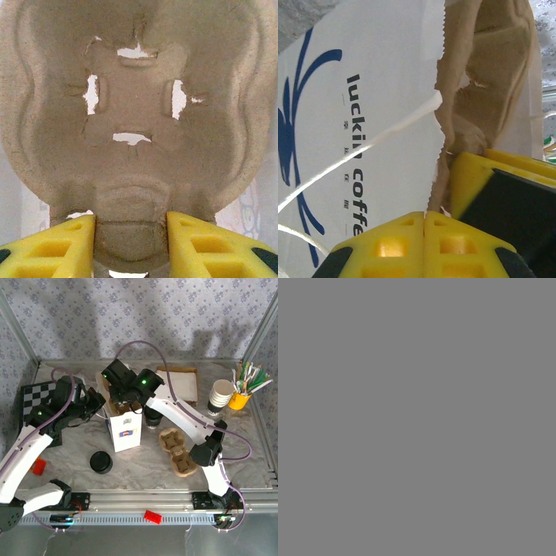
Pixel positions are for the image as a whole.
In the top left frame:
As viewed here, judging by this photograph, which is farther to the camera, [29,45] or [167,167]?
[167,167]

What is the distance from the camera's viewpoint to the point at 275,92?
8.4 cm

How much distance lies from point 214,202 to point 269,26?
6.7 centimetres

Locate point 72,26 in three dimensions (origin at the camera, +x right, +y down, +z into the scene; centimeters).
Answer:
(-2.7, -4.5, 8.8)

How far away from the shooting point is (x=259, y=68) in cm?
8.3

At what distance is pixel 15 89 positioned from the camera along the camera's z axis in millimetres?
79

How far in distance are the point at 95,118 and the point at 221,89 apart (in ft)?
0.183

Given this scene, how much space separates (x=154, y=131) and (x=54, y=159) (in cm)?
4.8

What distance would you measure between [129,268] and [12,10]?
10.3 cm

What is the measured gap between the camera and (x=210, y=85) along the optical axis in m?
0.095

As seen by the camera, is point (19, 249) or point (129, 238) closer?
point (19, 249)

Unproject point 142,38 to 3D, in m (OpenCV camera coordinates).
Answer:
(0.002, -0.044, 0.099)

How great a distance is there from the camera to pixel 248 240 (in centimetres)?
6.9

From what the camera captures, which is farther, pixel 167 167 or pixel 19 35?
pixel 167 167

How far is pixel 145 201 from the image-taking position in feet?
0.282

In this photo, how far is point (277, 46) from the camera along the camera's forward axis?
0.081 metres

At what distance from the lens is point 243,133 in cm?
8.6

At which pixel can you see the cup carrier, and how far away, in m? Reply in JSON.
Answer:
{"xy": [133, 104], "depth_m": 0.108}
